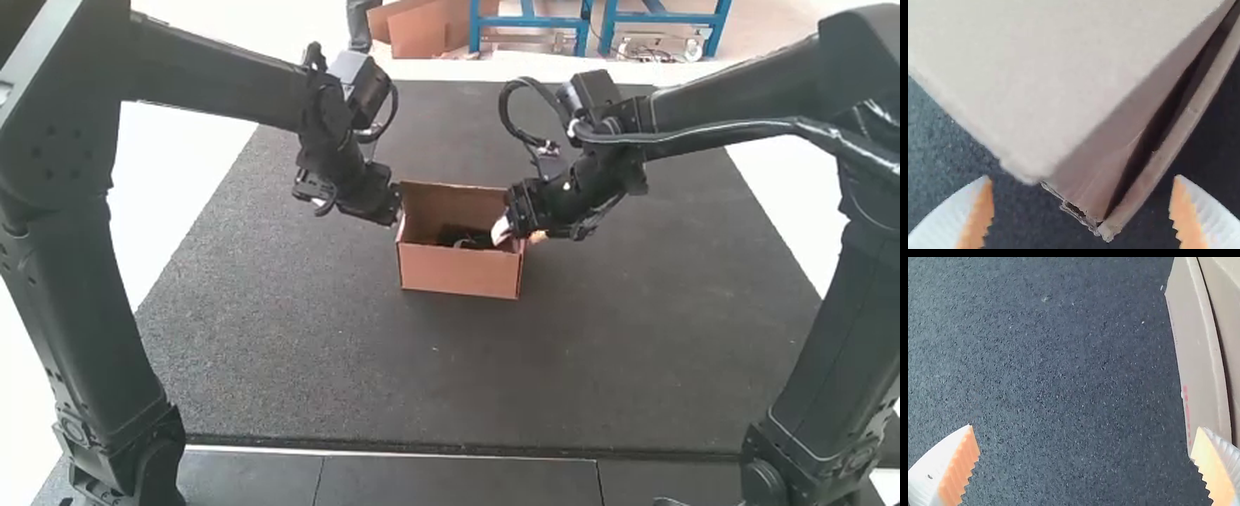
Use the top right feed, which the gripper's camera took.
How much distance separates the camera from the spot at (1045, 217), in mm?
Roughly 219 mm

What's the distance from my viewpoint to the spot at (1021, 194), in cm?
Roughly 22.6 cm

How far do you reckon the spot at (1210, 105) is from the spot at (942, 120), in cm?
Roughly 20.0 cm

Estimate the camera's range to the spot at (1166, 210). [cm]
Roughly 19.5 cm

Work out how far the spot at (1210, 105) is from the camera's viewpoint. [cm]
Roughly 19.3 cm

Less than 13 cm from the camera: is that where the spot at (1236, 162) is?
No

